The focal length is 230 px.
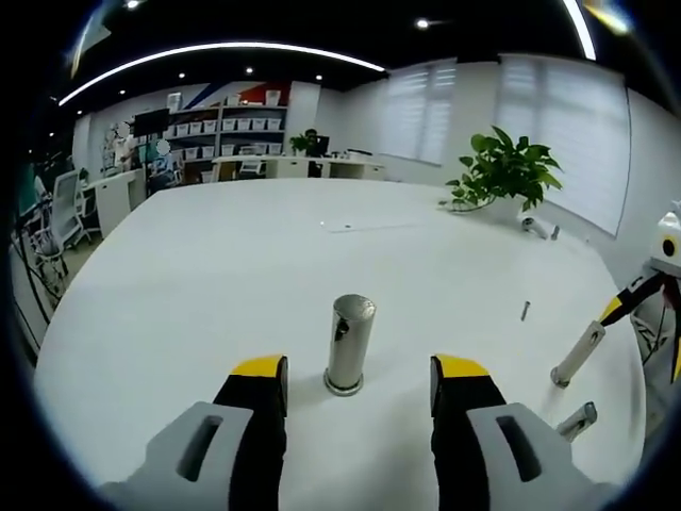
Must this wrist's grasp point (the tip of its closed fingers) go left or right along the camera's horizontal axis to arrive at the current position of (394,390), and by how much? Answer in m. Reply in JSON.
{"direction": "right", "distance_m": 0.021}

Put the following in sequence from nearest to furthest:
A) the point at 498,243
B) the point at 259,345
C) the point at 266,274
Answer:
the point at 259,345 < the point at 266,274 < the point at 498,243

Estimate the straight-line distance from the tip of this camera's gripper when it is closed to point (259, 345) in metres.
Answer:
0.081

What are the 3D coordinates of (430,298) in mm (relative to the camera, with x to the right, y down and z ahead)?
(79, 40, 230)

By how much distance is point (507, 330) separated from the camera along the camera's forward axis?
0.190 metres

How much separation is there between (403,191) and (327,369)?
88.5 centimetres

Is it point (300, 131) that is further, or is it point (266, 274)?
point (300, 131)

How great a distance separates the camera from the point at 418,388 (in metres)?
0.132

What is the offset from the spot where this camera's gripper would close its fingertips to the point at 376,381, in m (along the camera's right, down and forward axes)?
(0.010, 0.022, 0.019)

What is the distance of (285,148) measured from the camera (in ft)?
14.038

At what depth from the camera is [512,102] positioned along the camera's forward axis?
1.638 meters

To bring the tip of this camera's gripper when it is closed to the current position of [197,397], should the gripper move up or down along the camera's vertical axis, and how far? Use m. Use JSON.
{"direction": "down", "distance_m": 0.026}

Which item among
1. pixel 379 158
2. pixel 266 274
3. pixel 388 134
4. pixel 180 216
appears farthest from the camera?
pixel 379 158

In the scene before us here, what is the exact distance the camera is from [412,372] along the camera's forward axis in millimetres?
144

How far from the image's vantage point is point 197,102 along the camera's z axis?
2.890 meters

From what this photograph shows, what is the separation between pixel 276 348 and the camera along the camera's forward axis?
14.7 centimetres

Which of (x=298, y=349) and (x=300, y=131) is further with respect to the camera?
(x=300, y=131)

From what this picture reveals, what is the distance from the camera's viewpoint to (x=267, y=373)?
8.3cm

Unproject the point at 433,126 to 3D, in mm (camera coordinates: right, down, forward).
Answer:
(1115, -1941, 2704)

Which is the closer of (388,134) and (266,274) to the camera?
(266,274)

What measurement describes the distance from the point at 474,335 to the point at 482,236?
38.7 centimetres

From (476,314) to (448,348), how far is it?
7.0 cm

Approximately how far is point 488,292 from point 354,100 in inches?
209.46

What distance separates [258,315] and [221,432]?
0.136 m

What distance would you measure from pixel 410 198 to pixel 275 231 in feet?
1.819

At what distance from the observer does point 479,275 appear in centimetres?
29.8

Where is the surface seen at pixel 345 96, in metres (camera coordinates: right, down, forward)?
(-0.267, -4.003, 4.439)
